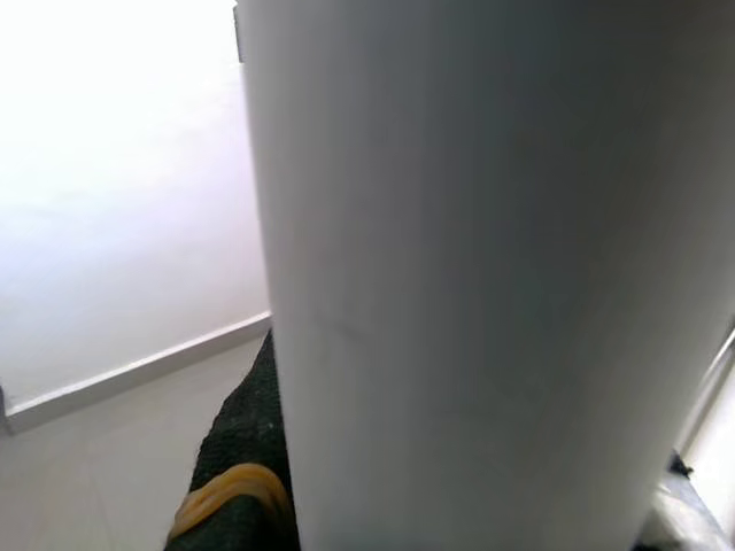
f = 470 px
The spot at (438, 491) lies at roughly 61 millimetres from the camera.
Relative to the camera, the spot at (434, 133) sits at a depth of 45 millimetres.
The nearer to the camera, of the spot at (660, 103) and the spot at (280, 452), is the spot at (660, 103).
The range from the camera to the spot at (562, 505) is 61 millimetres.
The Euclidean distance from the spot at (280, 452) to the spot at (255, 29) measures 58 millimetres.
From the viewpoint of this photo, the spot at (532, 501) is 60 millimetres away.
